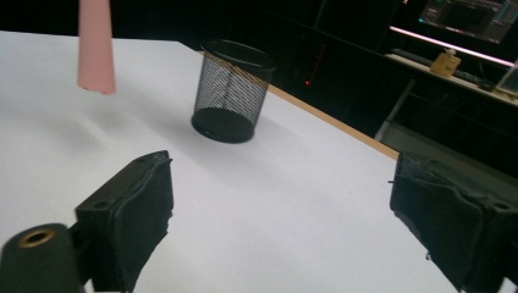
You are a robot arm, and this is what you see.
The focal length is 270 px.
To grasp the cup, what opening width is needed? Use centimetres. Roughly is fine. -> 8 centimeters
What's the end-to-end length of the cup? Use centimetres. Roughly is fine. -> 13 centimeters
